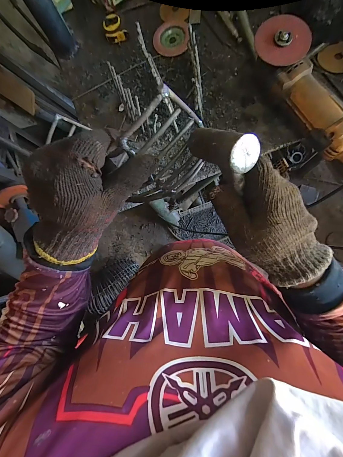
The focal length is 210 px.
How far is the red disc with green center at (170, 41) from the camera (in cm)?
49.2
